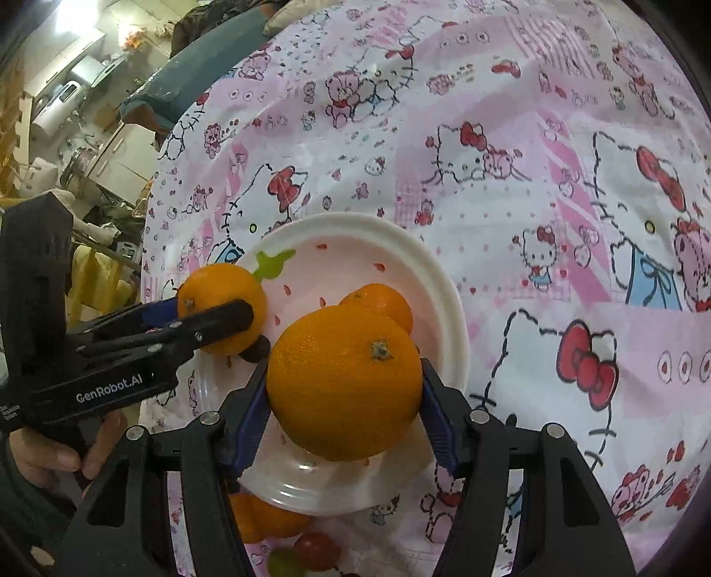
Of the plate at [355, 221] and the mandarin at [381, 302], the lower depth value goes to the mandarin.
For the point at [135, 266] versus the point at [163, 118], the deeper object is the point at [135, 266].
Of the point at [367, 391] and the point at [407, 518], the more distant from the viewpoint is the point at [407, 518].
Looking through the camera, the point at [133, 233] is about 1.674 m away.
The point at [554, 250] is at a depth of 0.120 m.
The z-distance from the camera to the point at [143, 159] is 1.648 m.
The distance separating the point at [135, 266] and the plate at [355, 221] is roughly 1.453 m.
